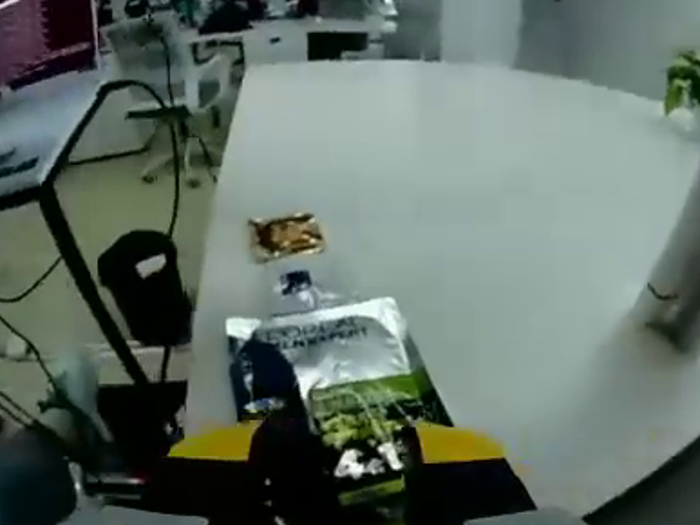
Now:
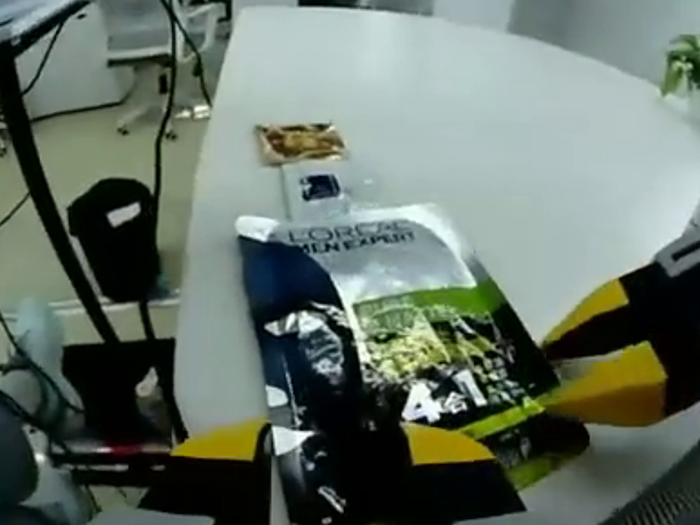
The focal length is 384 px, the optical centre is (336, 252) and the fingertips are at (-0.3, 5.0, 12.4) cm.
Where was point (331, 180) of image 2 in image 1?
[305, 276]
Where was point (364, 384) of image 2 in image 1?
[311, 448]
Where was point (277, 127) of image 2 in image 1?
[267, 221]
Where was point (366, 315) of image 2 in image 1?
[316, 400]
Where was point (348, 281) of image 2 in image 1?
[307, 373]
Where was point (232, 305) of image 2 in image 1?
[221, 388]
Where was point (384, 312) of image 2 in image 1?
[331, 397]
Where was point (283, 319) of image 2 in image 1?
[257, 401]
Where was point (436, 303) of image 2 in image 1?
[373, 389]
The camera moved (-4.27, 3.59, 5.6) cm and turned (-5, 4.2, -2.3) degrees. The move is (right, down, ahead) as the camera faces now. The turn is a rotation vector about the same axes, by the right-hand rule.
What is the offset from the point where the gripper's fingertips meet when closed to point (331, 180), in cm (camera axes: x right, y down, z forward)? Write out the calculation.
In image 1: (305, 276)
Lens distortion: small
Without the rotation = (305, 276) rotated by (5, -4.2, 2.3) degrees = (276, 241)
Shift in y = 241 - 180 = 61 px
Pixels from centre = 241 - 252 = -11 px
Depth = (focal length · move down - pixels from centre · move ahead) / shift = (384 · 3.59 - (-11) · 5.6) / 61 = (1378.56 - (-61.6)) / 61 = 1440.16 / 61 = 23.6 cm
Right of the camera = (x - centre x) · depth / focal length = (331 - 336) · 23.6 / 384 = -0.3 cm
Down from the camera = (y - centre y) · depth / focal length = (180 - 252) · 23.6 / 384 = -4.4 cm
Offset = (right, down, depth) - fingertips = (-0.3, -4.4, 23.6) - (-0.3, 5.0, 12.4) = (0.0, -9.4, 11.2) cm
Between the fingers? no
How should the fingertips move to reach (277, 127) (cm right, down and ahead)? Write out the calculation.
In image 1: (267, 221)
Lens distortion: too large to triangulate
Estimated depth ≈ 29.0 cm
Right of the camera ≈ -4.7 cm
Down from the camera ≈ -9.9 cm
Offset = (right, down, depth) - fingertips = (-4.7, -9.9, 29.0) - (-0.3, 5.0, 12.4) = (-4.4, -14.9, 16.6) cm
Between the fingers? no
